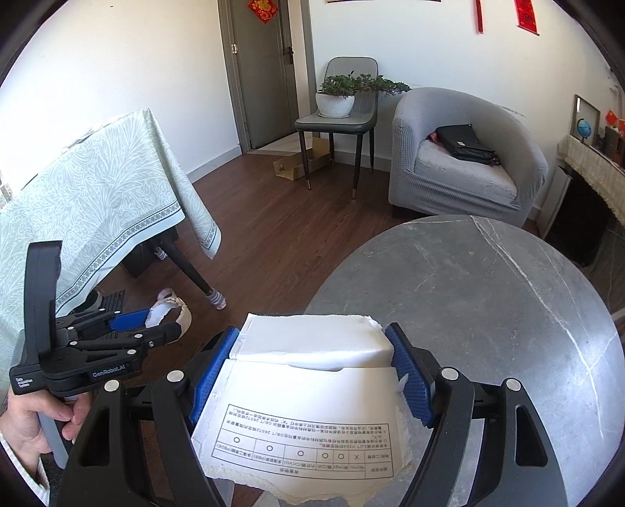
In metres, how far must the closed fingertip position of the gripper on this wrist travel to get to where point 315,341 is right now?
0.019

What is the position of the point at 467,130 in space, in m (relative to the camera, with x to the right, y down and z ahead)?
(0.834, -0.709, 0.937)

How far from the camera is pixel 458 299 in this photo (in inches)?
7.97

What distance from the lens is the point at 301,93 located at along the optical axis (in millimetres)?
2256

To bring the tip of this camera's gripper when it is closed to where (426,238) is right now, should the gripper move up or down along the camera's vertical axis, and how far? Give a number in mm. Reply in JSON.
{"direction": "up", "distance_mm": 66}

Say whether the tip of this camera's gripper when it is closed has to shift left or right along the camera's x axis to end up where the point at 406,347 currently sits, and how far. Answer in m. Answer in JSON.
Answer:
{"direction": "right", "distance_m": 0.040}

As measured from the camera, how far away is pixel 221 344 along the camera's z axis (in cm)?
9.5

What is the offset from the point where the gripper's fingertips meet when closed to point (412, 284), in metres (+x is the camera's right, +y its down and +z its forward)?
(0.098, -0.016, 0.092)

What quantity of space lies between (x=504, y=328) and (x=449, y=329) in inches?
2.59

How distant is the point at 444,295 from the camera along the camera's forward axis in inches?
8.19

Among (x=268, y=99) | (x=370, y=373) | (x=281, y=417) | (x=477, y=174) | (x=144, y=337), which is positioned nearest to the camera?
(x=281, y=417)

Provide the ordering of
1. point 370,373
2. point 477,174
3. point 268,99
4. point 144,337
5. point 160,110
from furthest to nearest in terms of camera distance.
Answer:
point 268,99
point 160,110
point 477,174
point 144,337
point 370,373

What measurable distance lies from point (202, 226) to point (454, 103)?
1.367 meters

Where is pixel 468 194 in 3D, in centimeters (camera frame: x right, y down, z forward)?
(64.3, -28.5, 80.6)

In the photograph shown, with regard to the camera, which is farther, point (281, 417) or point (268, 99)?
point (268, 99)

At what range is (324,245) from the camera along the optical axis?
41.41 inches

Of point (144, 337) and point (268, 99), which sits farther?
point (268, 99)

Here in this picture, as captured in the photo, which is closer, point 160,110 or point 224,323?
point 224,323

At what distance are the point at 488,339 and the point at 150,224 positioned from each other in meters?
0.615

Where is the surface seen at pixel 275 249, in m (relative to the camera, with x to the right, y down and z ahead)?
(-0.162, -0.063, 1.059)

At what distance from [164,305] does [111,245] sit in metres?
0.334

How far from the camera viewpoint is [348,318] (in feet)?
0.438

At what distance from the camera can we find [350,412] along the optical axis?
0.247 feet

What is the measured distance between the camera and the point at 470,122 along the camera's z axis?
94.4 cm

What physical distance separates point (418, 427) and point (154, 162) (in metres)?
0.588

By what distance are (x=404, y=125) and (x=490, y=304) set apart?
0.811 metres

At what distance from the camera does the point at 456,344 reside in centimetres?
17.0
